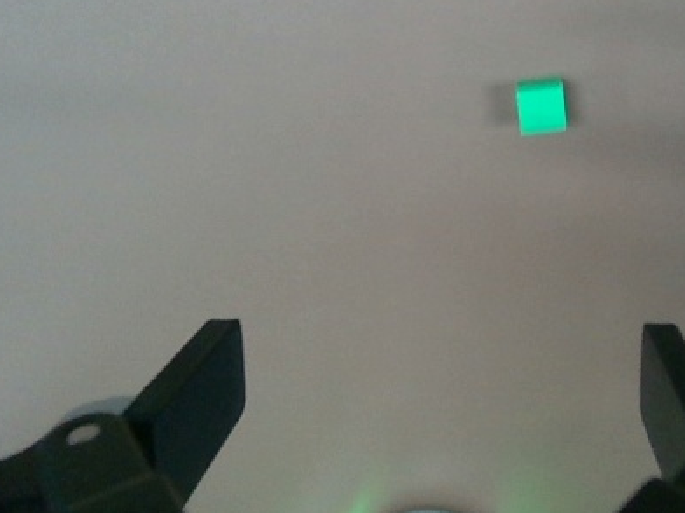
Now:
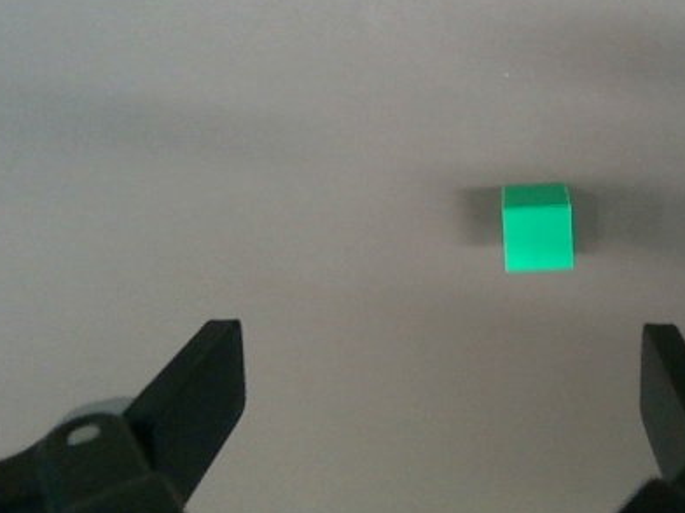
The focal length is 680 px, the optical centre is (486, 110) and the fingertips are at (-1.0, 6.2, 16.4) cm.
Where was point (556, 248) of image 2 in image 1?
[554, 119]
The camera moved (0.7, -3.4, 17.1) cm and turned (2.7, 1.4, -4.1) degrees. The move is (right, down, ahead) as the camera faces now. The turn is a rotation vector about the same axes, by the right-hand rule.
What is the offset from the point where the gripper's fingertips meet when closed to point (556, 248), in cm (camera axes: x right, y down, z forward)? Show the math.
In image 1: (554, 119)
Lens distortion: small
Without the rotation = (554, 119) rotated by (-2.7, -1.4, 4.1) degrees = (535, 155)
Shift in y = 155 - 248 = -93 px
Pixels from centre = 155 - 110 = 45 px
Depth = (focal length * move down - pixels from centre * move ahead) / shift = (680 * (-3.4) - 45 * 17.1) / (-93) = (-2312 - 769.5) / (-93) = -3081.5 / (-93) = 33.1 cm
Right of the camera = (x - centre x) * depth / focal length = (556 - 486) * 33.1 / 680 = 3.4 cm
Down from the camera = (y - centre y) * depth / focal length = (248 - 110) * 33.1 / 680 = 6.7 cm
From the fingertips = (right, down, depth) - fingertips = (3.4, 6.7, 33.1) - (-1.0, 6.2, 16.4) = (4.4, 0.5, 16.7) cm
Between the fingers? no
